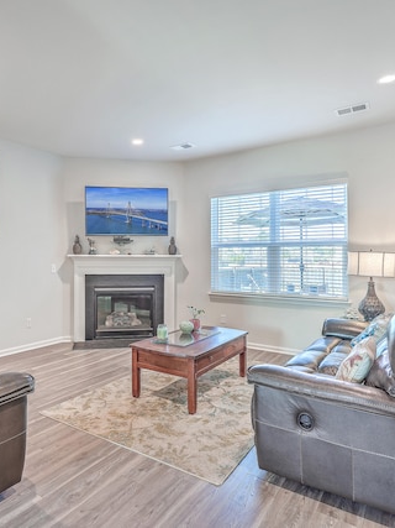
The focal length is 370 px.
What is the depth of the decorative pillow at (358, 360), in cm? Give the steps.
Opposite edges: (371, 337), (346, 381)
Physical size ≈ 25.8 cm
Size in pixels = √((371 - 346)² + (381 - 337)²) = 51 px
Depth = focal length · physical size / size in pixels = 370 · 25.8 / 51 = 187.2 cm
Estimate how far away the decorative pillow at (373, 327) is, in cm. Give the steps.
Opposite edges: (354, 346), (387, 313)
Physical size ≈ 29.8 cm
Size in pixels = √((387 - 354)² + (346 - 313)²) = 47 px
Depth = focal length · physical size / size in pixels = 370 · 29.8 / 47 = 234.6 cm
